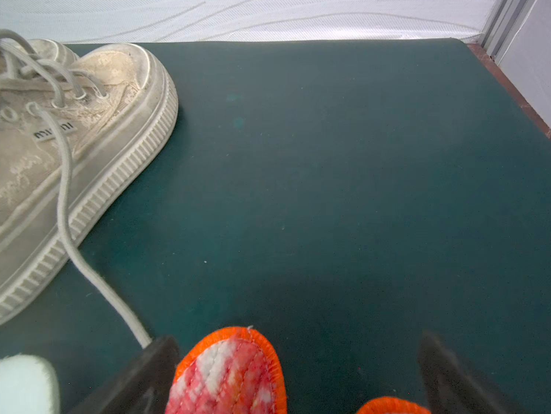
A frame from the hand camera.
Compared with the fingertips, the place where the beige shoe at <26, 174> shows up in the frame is higher.
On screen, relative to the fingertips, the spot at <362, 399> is lower.
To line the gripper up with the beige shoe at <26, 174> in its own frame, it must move 1.5 in up.
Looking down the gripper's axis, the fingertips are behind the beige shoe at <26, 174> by 3.2 in.
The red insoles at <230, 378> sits 2.2 in from the gripper's fingertips.
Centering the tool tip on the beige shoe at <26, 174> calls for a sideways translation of 6.4 in to the left.
